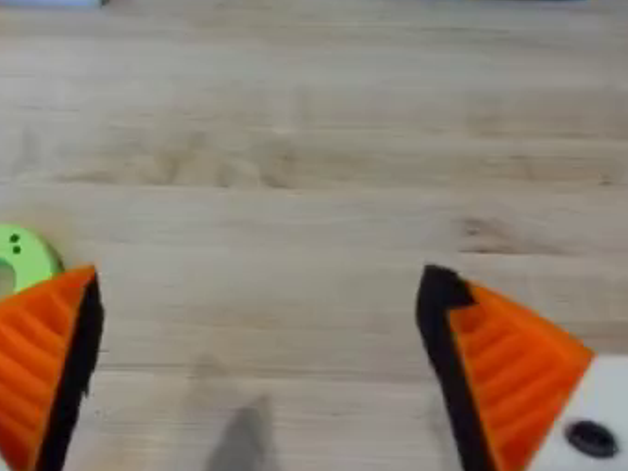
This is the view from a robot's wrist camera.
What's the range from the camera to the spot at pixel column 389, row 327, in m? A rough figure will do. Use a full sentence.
The spot at pixel column 389, row 327 has a depth from the camera of 0.45 m.
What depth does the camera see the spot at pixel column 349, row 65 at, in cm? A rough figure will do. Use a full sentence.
In camera coordinates, the spot at pixel column 349, row 65 has a depth of 53 cm.
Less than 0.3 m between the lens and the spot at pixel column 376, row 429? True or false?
false
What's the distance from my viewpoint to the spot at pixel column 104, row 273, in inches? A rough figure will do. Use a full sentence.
The estimated depth of the spot at pixel column 104, row 273 from the camera is 18 in.
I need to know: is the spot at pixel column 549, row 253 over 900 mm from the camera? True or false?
false
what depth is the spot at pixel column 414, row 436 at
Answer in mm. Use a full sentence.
Relative to the camera, the spot at pixel column 414, row 436 sits at a depth of 424 mm.
